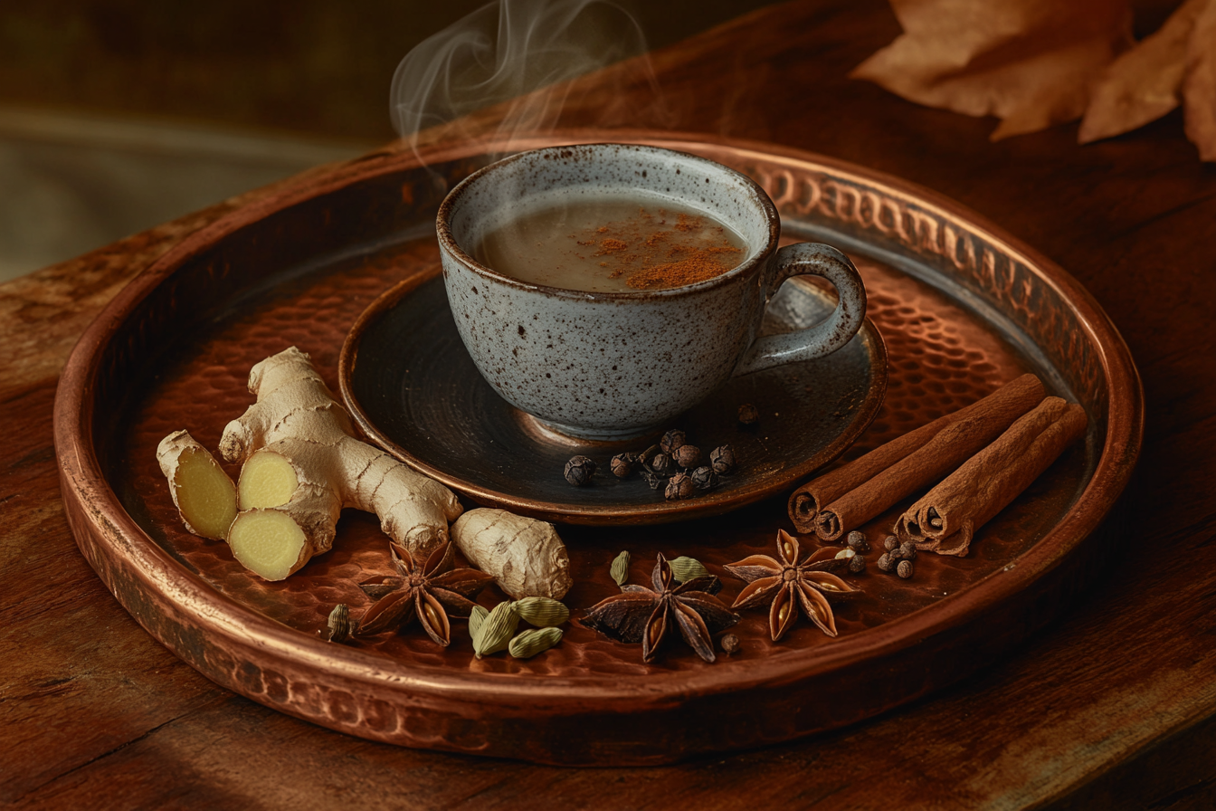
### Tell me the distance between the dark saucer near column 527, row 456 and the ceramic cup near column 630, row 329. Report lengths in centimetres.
5.8

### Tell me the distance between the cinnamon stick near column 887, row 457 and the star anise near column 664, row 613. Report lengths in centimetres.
9.6

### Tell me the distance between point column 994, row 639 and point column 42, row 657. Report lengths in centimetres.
23.9

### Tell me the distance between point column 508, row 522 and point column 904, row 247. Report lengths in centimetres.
21.3

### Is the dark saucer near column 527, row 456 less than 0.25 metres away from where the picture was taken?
No.

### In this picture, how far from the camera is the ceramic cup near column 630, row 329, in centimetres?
44.7

